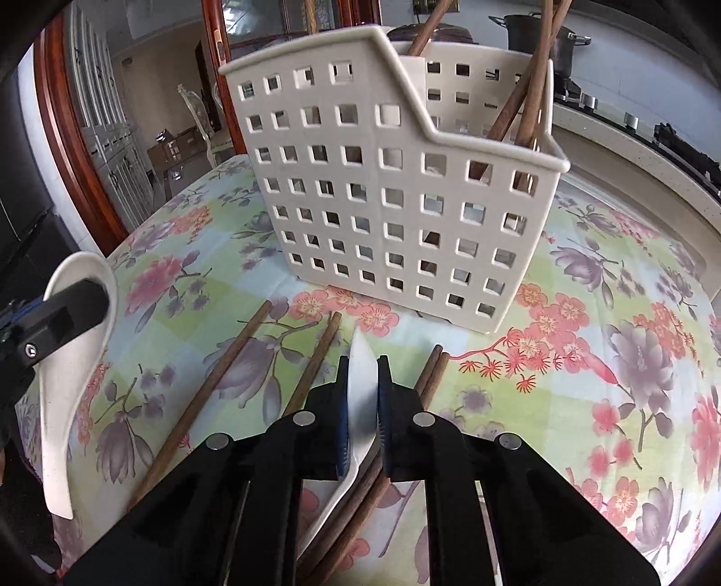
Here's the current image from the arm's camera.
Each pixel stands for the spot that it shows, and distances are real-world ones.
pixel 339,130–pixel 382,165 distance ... 0.023m.
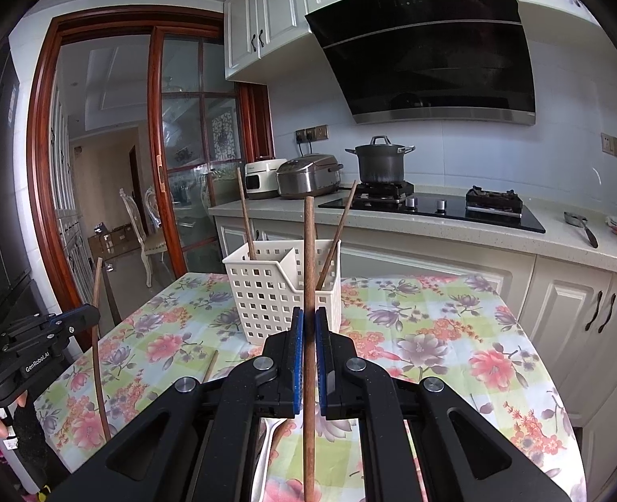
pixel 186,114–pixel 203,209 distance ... 0.659m.
